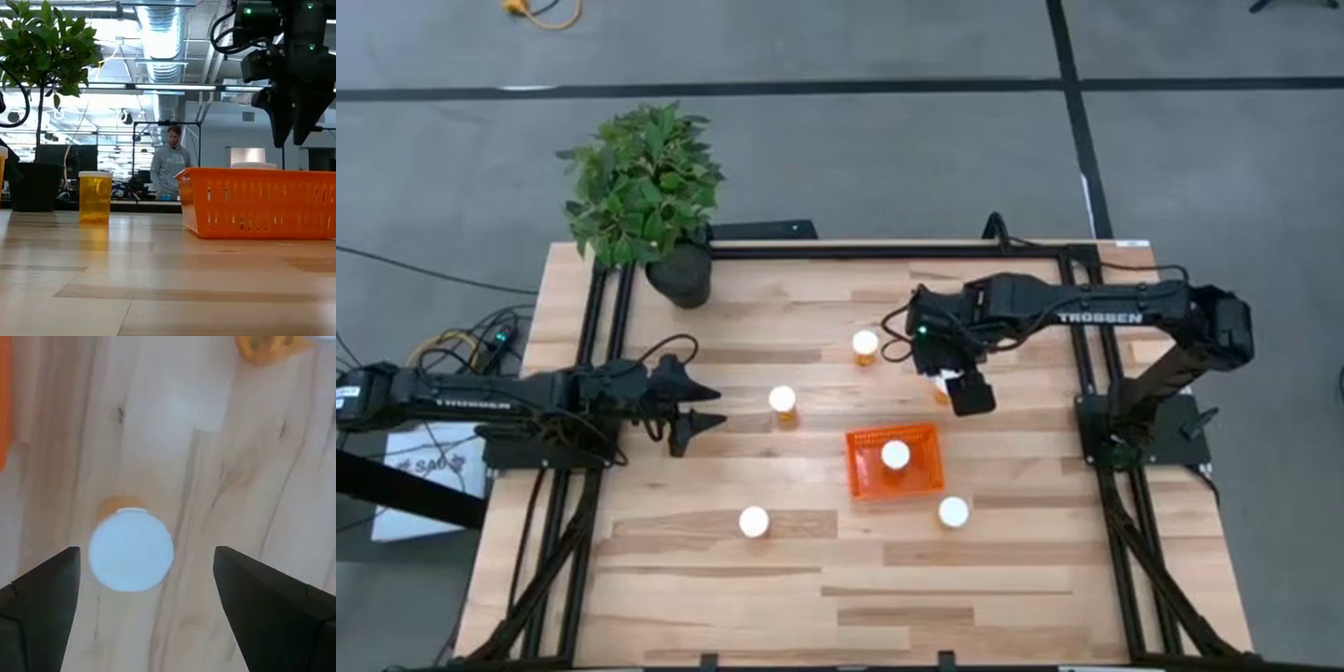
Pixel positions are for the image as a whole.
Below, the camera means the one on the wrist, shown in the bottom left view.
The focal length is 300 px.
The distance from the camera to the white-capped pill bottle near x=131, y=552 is 15.7 cm.
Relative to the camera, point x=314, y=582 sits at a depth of 26.7 cm.
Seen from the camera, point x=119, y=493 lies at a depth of 21.6 cm.
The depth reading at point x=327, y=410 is 23.9 cm.
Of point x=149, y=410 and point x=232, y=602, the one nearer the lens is point x=232, y=602.
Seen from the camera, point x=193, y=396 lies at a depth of 21.5 cm.
